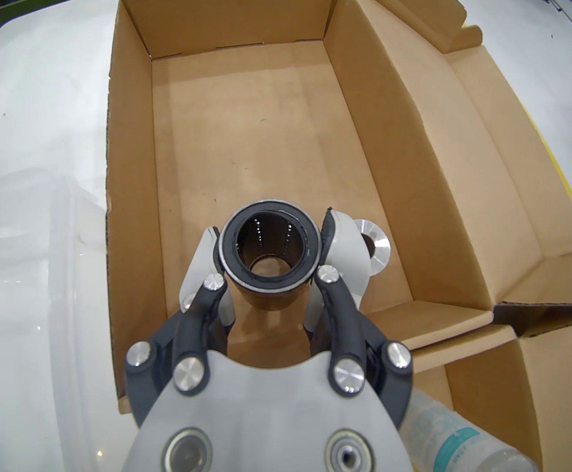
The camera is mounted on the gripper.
1. At which pixel can you see a bearing, and how far away, in centimetres?
(268, 295), 9.9 cm
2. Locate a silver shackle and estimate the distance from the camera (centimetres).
I'd need a view that shows the silver shackle, and this one doesn't.
3. What's the camera depth reading for the spot at pixel (434, 179)? Reply in plain English.
It's 14.2 cm away.
